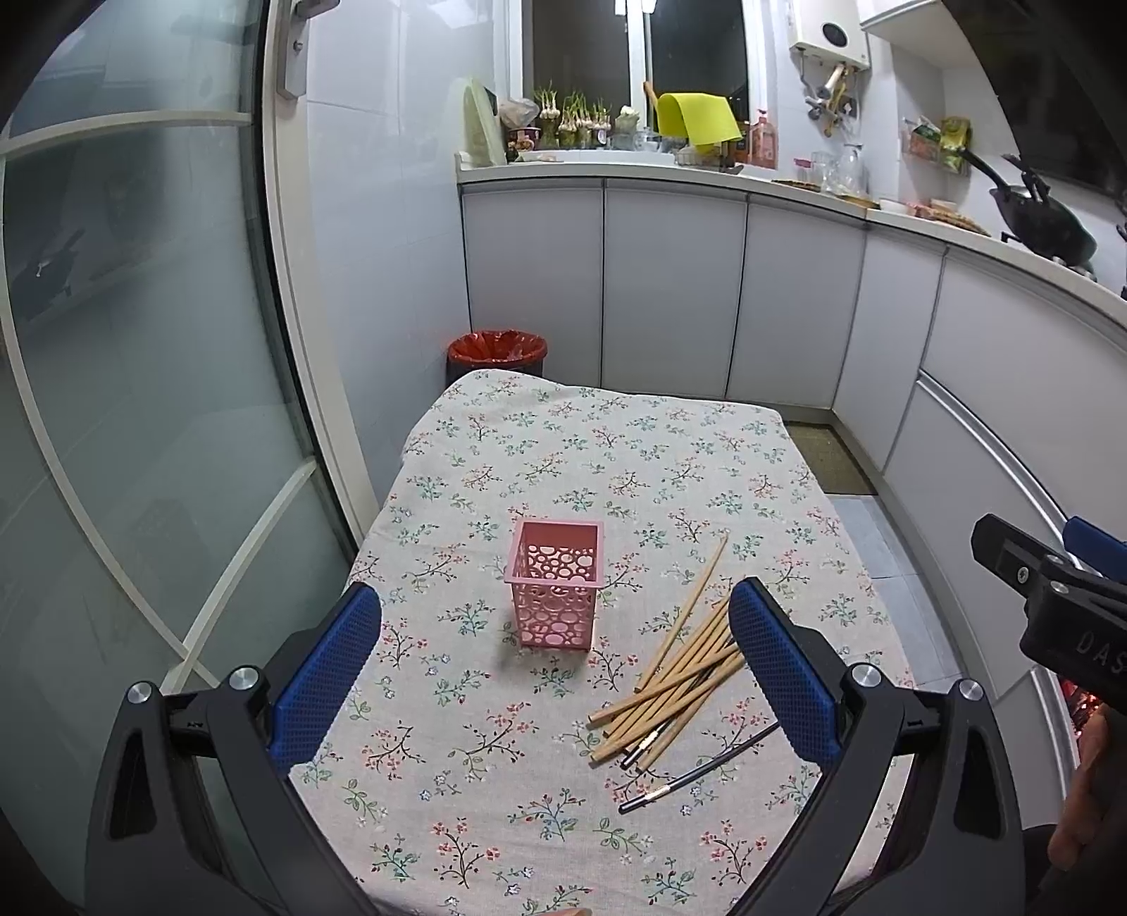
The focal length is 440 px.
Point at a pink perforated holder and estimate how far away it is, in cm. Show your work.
Pixel: (549, 609)
Opposite edges: (506, 582), (603, 586)
Size in pixels = sqrt((603 - 506)^2 + (586 - 582)^2) = 97 px
True size ≈ 7.5 cm
Depth = focal length * true size / size in pixels = 440 * 7.5 / 97 = 34.0 cm
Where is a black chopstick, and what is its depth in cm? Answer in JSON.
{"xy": [745, 745], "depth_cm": 28.2}
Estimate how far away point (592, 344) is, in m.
1.255
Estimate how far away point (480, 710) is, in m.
0.327
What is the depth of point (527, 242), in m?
1.099
